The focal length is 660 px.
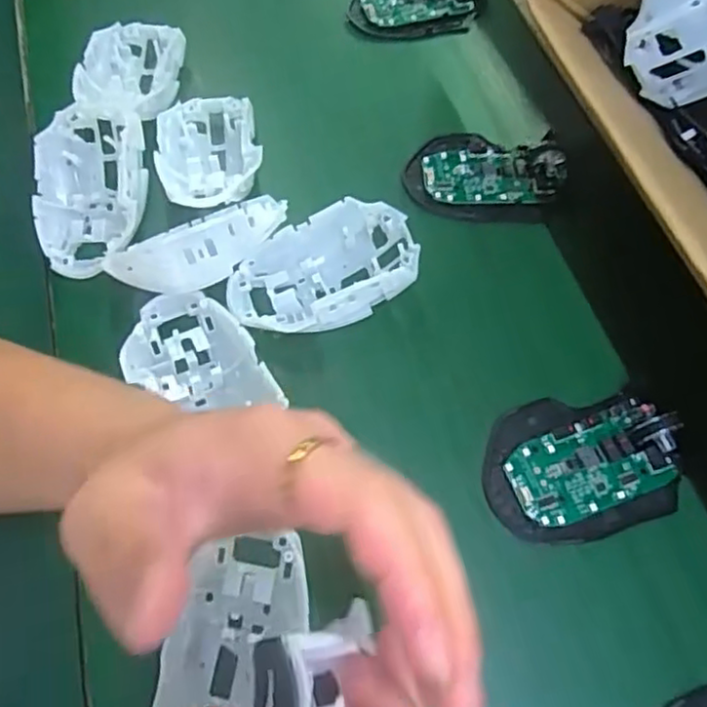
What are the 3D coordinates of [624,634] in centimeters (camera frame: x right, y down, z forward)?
(13.3, 13.5, 35.5)

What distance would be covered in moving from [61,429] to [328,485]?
0.131 meters

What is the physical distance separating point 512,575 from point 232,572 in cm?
14.2

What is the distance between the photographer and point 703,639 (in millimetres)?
357

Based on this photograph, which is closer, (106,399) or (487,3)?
(106,399)

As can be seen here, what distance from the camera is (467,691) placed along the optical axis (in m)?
0.190

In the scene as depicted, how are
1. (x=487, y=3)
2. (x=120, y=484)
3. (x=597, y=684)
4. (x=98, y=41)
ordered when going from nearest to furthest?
(x=120, y=484) < (x=597, y=684) < (x=98, y=41) < (x=487, y=3)

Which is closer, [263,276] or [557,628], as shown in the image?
[557,628]

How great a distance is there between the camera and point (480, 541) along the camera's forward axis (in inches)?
14.46

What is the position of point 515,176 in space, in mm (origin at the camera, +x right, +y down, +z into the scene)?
(112, -126, 453)

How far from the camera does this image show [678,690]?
346mm

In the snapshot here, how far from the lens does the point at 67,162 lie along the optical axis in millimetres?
419

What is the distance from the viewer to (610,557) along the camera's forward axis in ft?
1.206

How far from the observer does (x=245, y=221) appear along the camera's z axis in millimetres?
370

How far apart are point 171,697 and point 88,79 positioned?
1.286 ft

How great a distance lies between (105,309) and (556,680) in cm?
34.4

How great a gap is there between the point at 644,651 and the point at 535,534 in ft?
0.229

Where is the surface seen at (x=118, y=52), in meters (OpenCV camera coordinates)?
(-0.181, -0.232, 0.475)

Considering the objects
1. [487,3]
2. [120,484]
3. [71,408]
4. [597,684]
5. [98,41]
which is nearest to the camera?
[120,484]

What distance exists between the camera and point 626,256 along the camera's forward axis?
47.8 cm

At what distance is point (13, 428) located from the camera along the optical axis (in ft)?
0.876

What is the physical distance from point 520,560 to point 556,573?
0.063 ft

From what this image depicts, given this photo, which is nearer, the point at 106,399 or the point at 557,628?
the point at 106,399
